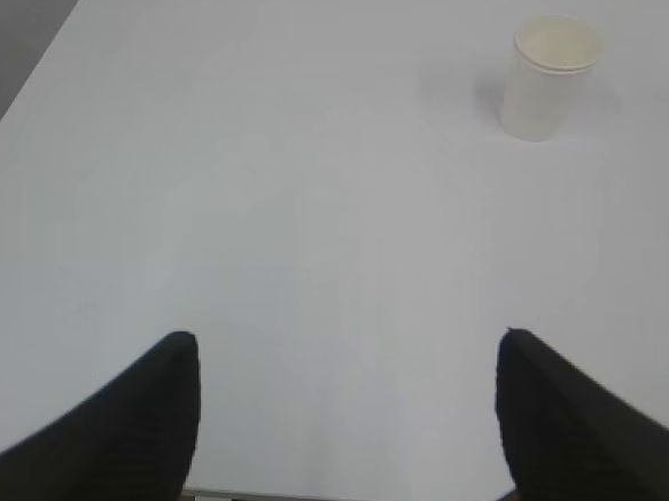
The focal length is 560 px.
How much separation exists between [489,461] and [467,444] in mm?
15

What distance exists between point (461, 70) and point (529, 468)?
51.8 centimetres

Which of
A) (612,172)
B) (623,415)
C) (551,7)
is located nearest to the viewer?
(623,415)

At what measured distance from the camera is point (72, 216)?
448 millimetres

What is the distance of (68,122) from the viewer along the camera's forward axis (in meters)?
0.507

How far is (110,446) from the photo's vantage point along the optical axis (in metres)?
0.078

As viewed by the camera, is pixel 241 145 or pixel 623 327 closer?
pixel 623 327

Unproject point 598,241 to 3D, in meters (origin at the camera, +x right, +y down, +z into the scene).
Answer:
(0.205, -0.007, 0.441)

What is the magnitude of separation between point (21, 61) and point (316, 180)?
1.799 feet

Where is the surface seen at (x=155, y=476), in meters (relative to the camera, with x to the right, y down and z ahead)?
(-0.028, 0.035, 0.090)

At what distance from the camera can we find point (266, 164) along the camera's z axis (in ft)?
1.582

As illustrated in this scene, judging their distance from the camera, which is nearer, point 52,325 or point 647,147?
point 52,325

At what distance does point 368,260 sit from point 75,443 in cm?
35.6

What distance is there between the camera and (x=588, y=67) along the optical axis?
42.9 centimetres

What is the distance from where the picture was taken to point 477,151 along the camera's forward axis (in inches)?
19.48

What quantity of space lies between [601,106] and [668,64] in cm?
10.5

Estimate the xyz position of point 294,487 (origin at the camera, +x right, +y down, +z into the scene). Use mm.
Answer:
(-23, 137, 336)

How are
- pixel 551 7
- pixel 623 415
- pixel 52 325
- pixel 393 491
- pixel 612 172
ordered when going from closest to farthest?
pixel 623 415 → pixel 393 491 → pixel 52 325 → pixel 612 172 → pixel 551 7

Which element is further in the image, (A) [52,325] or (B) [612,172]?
(B) [612,172]

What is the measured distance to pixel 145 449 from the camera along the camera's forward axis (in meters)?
0.087

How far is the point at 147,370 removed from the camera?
96 mm

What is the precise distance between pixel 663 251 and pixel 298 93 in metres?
0.339

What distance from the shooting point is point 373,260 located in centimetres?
42.7
